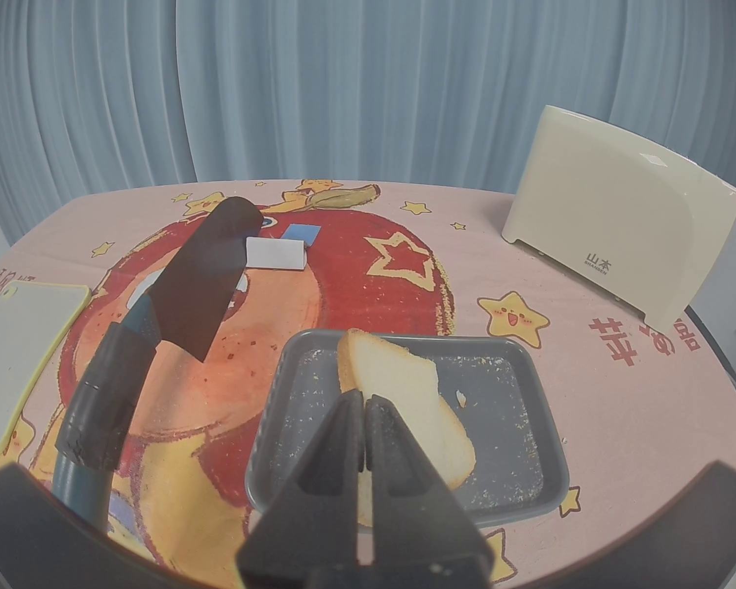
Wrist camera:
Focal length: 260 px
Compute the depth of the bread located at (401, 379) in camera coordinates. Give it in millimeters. Roughly 113 mm.
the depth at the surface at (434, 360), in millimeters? Roughly 160 mm.
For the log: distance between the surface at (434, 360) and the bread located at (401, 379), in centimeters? Roughly 5 cm.
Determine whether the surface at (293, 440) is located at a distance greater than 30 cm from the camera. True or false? False.
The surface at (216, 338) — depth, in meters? Roughly 0.17 m.
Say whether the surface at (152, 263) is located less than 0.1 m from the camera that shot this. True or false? False.
